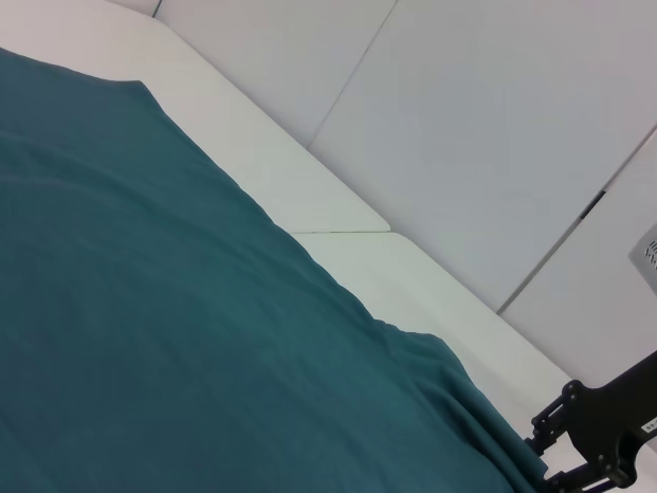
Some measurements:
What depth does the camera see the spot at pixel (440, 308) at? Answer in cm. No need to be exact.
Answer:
74 centimeters or so.
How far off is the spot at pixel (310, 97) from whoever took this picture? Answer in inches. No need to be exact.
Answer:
It's about 39 inches away.
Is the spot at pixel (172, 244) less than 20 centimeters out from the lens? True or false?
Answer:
false
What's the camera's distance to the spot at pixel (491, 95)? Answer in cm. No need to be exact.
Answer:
83 centimeters or so.
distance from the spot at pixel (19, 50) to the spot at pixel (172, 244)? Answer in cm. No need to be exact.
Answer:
My estimate is 32 centimeters.
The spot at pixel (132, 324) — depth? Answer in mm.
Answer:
Approximately 401 millimeters.
